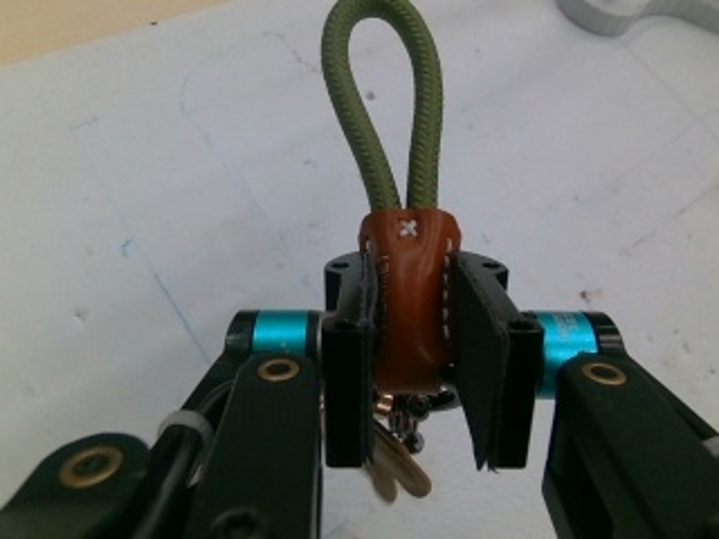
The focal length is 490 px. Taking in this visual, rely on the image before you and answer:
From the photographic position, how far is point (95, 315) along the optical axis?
7.83 inches

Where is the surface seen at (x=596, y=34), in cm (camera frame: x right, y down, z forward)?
(16.2, -16.1, 33.0)

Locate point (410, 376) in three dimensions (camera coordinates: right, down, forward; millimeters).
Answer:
(9, 20, 91)

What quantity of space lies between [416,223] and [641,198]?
0.246m

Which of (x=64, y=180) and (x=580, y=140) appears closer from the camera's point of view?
(x=64, y=180)

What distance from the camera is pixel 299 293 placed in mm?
219

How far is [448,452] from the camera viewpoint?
20.4 cm

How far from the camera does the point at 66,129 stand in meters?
0.229

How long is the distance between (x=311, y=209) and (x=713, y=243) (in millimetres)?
231

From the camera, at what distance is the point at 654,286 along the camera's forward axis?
0.256 m

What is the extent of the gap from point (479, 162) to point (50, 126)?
21.4cm

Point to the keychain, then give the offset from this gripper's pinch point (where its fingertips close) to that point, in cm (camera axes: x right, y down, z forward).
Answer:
(405,304), offset (-0.2, -0.1, -2.4)

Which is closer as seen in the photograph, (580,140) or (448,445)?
(448,445)

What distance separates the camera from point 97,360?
0.632 ft

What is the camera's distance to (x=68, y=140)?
22.7cm

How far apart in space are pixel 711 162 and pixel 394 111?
206mm

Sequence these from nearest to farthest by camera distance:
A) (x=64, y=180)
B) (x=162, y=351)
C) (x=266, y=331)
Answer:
(x=266, y=331) < (x=162, y=351) < (x=64, y=180)

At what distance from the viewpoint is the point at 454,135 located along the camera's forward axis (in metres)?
0.271
